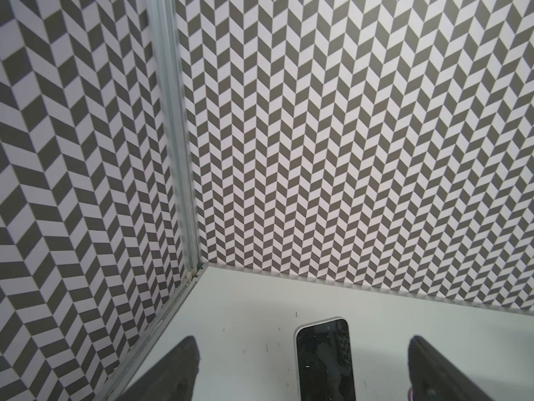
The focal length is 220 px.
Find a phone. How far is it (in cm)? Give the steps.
Pixel: (322, 339)
Edges: (296, 363), (351, 358)
Span in the image = sqrt((351 - 296)^2 + (363 - 358)^2) = 55 px
Real span ≈ 6.7 cm
Distance from the camera = focal length * real span / span in the image = 220 * 6.7 / 55 = 26.8 cm
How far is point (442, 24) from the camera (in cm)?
36.3
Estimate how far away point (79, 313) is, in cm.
31.7
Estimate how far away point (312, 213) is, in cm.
52.9
